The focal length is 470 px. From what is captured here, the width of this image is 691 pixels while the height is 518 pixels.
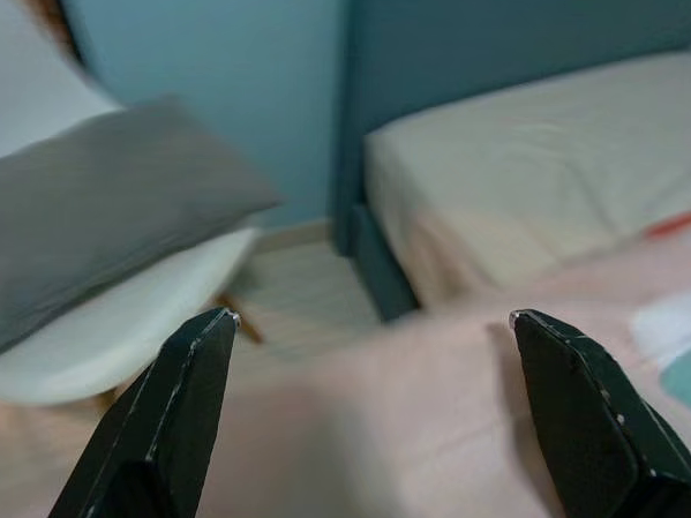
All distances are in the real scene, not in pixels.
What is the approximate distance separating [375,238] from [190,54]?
46.9 centimetres

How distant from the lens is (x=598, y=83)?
92.9 cm

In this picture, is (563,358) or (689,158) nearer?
(563,358)

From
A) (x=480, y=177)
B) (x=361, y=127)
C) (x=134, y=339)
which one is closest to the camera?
(x=134, y=339)

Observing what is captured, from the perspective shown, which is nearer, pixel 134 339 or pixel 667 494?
pixel 667 494

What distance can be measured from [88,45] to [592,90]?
91.9 cm

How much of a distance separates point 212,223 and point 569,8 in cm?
75.0

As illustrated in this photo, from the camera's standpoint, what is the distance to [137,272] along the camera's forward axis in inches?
23.77

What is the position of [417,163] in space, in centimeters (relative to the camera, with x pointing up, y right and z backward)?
(16.2, 12.0, -79.7)

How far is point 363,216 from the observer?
97.2cm

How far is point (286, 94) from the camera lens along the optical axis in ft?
2.935

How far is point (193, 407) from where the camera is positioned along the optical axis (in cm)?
8.2

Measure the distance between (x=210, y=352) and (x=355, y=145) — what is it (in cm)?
85.2

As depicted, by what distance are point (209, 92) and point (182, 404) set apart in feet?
2.834

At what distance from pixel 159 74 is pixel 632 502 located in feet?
2.949

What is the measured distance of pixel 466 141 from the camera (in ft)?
2.718

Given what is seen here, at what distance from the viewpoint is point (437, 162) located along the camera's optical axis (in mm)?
798

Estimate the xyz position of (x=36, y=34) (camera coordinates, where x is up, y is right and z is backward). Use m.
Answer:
(0.374, -0.514, -0.779)

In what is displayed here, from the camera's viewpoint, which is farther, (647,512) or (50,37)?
(50,37)

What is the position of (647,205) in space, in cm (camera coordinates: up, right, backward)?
(8.5, 48.6, -75.0)

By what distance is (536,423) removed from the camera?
0.096 m

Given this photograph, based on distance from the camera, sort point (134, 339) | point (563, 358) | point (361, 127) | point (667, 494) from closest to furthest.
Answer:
1. point (667, 494)
2. point (563, 358)
3. point (134, 339)
4. point (361, 127)

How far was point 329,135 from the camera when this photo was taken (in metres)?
0.992
